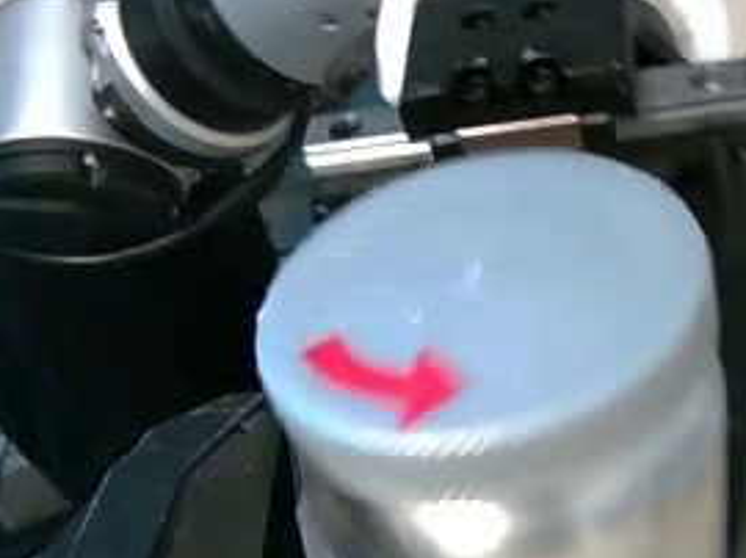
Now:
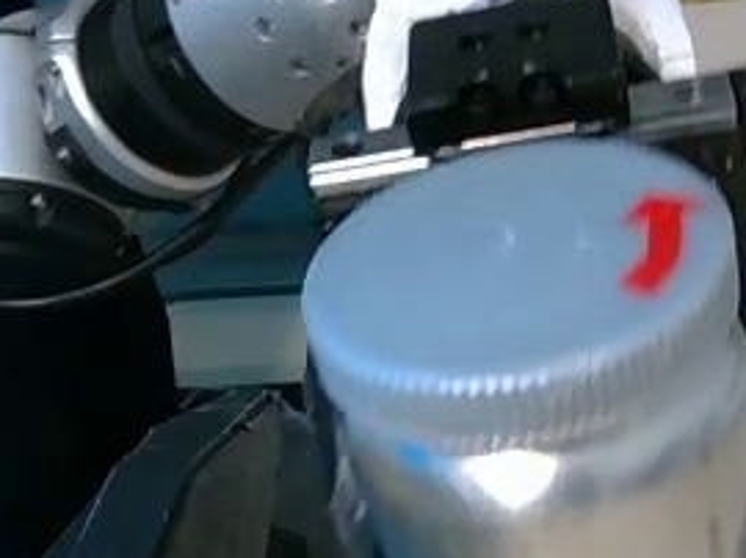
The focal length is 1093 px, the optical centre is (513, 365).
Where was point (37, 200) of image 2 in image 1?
[89, 159]
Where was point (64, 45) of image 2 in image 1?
[108, 2]
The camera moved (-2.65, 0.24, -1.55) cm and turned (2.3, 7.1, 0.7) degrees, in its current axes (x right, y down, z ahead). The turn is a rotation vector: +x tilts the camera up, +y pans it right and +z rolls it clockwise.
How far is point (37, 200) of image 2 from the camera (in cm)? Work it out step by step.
Same point in image 1: (89, 159)
Lens distortion: small
Without the rotation = (89, 159) rotated by (-2.3, -7.1, -0.7) degrees = (-74, 200)
Parallax in x = -74 - 37 = -111 px
Pixels from centre = -74 - 513 = -587 px
Depth = (focal length × move right - pixels from centre × move ahead) / parallax = (1093 × (-2.65) - (-587) × (-1.55)) / (-111) = (-2896.45 - 909.85) / (-111) = -3806.3 / (-111) = 34.3 cm
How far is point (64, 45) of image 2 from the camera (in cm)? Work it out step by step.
Same point in image 1: (108, 2)
Lens distortion: small
Without the rotation = (108, 2) rotated by (-2.3, -7.1, -0.7) degrees = (-52, 37)
Parallax in x = -52 - 64 = -116 px
Pixels from centre = -52 - 513 = -565 px
Depth = (focal length × move right - pixels from centre × move ahead) / parallax = (1093 × (-2.65) - (-565) × (-1.55)) / (-116) = (-2896.45 - 875.75) / (-116) = -3772.2 / (-116) = 32.5 cm
